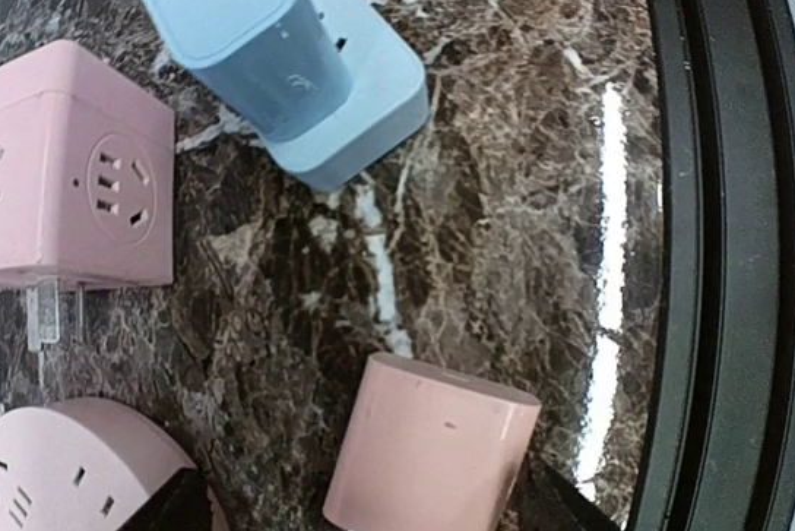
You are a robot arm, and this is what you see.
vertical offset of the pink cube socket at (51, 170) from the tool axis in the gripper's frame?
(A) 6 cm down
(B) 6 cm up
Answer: B
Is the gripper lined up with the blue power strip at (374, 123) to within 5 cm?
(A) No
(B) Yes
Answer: A
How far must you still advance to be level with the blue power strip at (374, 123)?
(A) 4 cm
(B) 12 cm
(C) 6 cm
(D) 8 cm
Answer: C
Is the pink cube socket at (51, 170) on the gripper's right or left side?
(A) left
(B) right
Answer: A
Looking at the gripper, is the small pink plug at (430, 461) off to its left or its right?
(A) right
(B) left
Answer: A
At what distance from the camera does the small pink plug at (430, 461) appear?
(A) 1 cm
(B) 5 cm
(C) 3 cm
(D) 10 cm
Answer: D
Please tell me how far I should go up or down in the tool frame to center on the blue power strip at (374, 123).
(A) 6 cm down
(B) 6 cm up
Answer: B
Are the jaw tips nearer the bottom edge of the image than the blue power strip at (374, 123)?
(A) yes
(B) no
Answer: A
